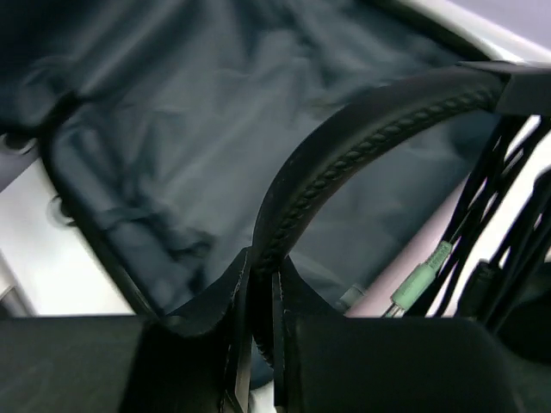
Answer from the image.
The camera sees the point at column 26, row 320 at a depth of 34 millimeters.
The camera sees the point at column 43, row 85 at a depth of 422 millimeters.
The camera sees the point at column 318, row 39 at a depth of 433 millimeters.
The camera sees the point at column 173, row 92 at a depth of 471 millimeters.
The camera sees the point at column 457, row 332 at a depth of 32 millimeters.
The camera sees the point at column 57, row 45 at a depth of 413 millimeters.
